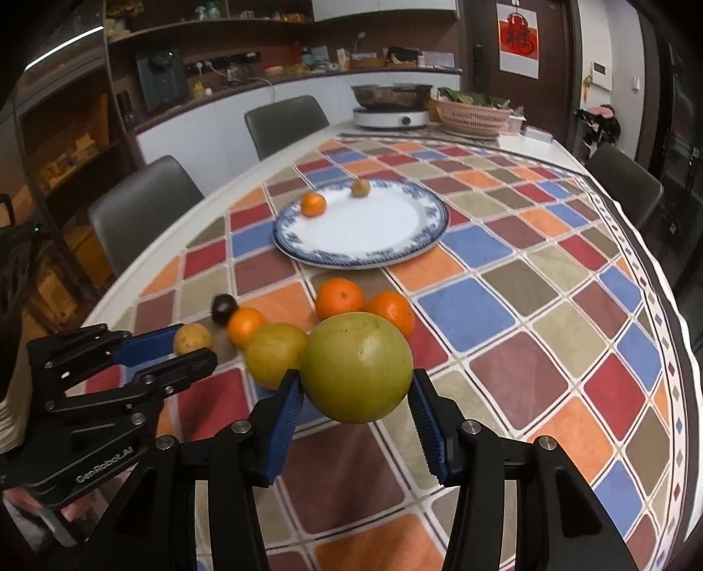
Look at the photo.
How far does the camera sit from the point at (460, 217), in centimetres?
About 32.1cm.

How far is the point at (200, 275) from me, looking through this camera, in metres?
Around 0.299m.

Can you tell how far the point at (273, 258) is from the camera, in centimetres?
I'd estimate 30.0cm.

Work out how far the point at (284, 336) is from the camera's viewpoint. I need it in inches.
Roughly 6.6in.

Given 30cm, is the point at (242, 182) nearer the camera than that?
No.

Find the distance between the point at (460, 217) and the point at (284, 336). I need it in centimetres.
About 27.2cm.

